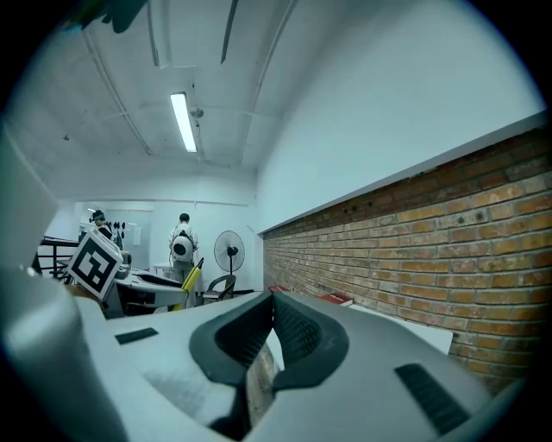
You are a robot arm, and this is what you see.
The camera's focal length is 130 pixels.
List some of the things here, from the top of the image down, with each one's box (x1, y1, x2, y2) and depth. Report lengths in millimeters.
1. standing fan: [214, 230, 245, 275]; 2312 mm
2. black chair: [201, 275, 236, 305]; 1520 mm
3. red box: [319, 293, 353, 306]; 735 mm

